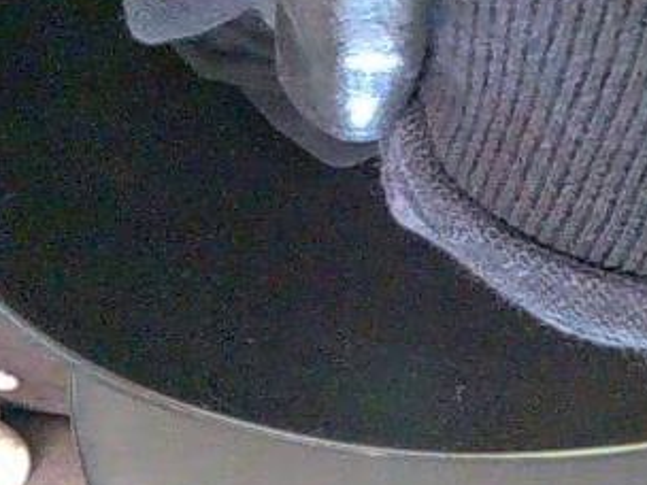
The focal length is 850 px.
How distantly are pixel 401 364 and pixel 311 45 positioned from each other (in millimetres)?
289

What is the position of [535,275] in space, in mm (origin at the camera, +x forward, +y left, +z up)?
(64, -16, -2)

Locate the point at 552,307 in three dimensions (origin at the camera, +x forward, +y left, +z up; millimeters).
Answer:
(65, -18, -5)

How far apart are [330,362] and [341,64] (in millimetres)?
289

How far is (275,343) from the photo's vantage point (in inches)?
13.65

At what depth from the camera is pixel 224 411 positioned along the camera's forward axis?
33.2 cm

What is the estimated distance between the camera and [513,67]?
0.059 metres

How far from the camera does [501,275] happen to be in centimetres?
6.6

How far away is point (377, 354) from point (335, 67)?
29.0 centimetres

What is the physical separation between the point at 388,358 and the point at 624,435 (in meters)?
0.099

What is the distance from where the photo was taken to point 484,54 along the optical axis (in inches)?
2.35

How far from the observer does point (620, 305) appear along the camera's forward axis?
6.3 cm

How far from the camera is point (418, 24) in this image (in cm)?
6.3

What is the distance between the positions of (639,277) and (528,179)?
0.44 inches

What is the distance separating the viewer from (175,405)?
324 millimetres

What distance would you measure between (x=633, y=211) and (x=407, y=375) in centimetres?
29.4

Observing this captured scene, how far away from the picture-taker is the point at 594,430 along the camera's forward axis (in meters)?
0.306

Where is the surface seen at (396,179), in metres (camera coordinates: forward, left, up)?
(0.071, -0.006, 0.005)
